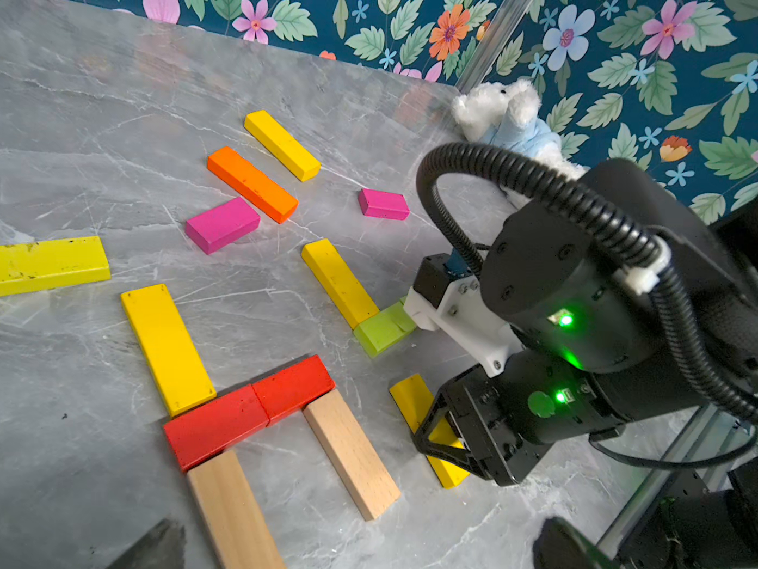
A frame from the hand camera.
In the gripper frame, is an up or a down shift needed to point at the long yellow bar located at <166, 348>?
Down.

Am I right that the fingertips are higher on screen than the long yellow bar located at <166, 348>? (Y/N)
N.

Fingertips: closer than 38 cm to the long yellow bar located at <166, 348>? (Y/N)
Y.

